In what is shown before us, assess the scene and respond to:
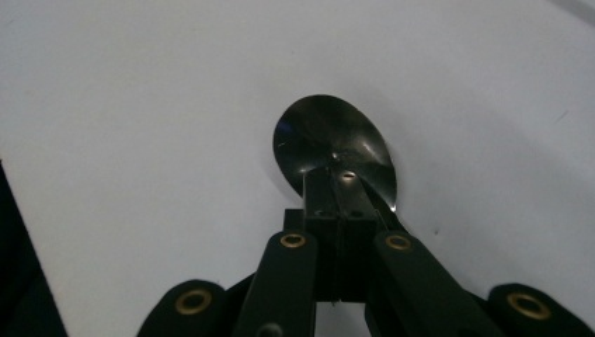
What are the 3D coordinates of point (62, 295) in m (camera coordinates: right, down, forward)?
(-0.084, 0.045, 0.109)

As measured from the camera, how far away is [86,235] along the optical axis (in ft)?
0.382

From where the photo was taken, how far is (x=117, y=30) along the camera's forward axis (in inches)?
6.24

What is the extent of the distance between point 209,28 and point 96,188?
0.091 metres

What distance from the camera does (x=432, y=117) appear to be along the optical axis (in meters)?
0.118

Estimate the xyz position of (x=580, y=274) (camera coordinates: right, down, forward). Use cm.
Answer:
(8.8, 3.2, 9.4)

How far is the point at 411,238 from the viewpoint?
72 mm

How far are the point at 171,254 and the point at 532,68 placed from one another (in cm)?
15.7

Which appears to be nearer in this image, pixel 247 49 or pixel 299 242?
pixel 299 242

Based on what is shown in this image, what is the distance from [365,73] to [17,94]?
0.169 metres

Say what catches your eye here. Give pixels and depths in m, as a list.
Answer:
- metal spoon (334, 148): 0.099 m

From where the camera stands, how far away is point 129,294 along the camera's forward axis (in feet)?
0.348

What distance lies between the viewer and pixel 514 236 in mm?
99

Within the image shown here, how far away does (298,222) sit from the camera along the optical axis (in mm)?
86

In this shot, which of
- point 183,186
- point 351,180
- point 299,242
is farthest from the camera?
point 183,186

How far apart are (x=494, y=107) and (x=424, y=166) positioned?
3.8 cm

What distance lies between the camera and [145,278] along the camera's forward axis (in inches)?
4.24
